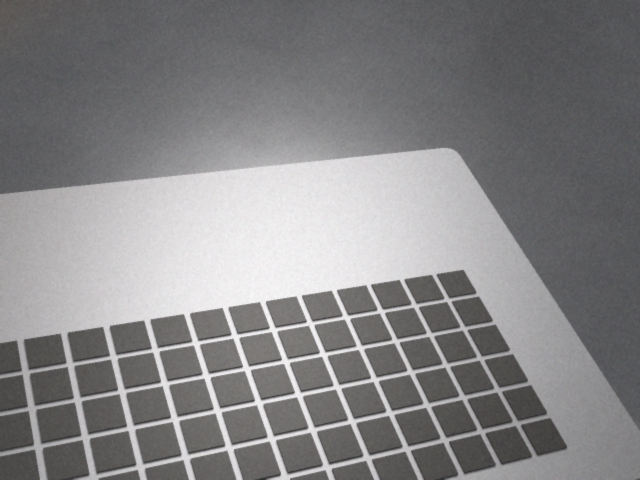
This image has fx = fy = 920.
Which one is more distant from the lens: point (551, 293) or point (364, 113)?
point (364, 113)
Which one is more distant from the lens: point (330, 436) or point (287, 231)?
point (287, 231)
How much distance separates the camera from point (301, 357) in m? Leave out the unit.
0.433
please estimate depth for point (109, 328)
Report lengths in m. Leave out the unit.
0.425
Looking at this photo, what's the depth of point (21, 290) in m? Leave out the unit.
0.432
